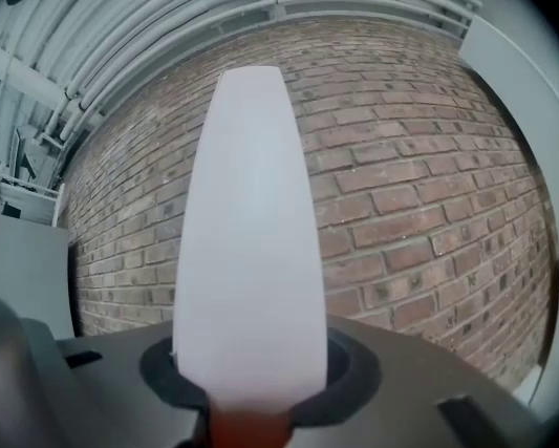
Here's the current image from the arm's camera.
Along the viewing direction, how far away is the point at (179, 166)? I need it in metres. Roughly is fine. 0.41m.
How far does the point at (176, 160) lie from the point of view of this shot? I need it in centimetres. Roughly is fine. Looks like 42cm.
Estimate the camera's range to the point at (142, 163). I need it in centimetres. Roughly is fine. Depth: 45cm.
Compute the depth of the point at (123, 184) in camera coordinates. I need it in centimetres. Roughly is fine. Looks like 45cm.
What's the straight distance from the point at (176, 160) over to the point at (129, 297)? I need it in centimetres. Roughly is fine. About 47cm, straight-line.
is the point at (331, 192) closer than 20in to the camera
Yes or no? Yes.
